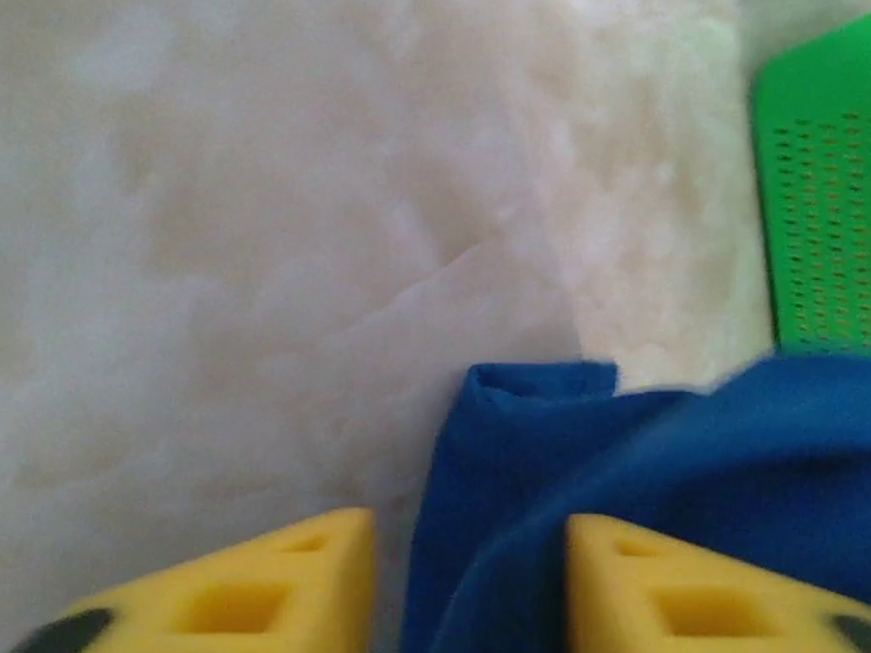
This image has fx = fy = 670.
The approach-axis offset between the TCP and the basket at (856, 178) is 26 cm.
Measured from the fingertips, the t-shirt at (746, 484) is 4 cm away.
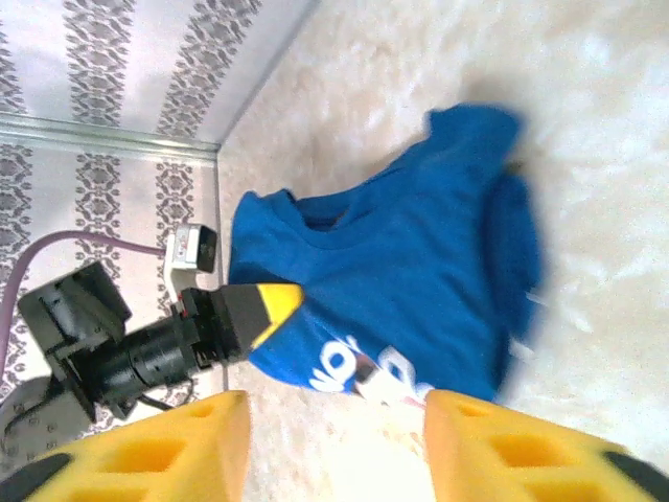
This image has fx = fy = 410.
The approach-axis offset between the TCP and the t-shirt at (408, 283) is 14 cm.
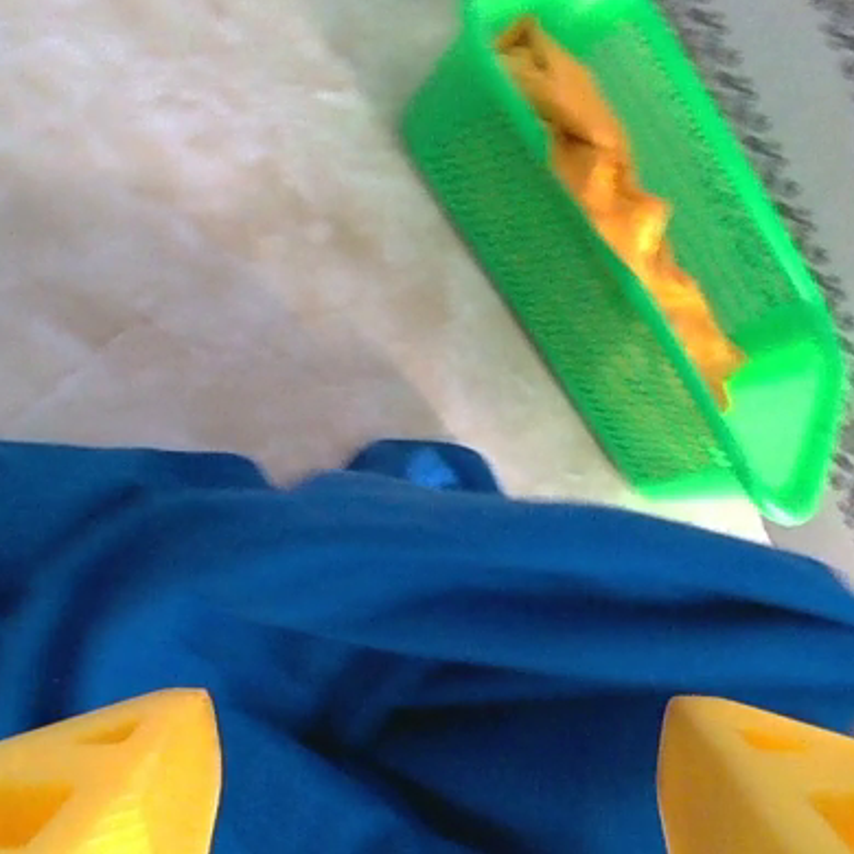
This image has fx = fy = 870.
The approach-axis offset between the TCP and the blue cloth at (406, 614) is 7 cm.
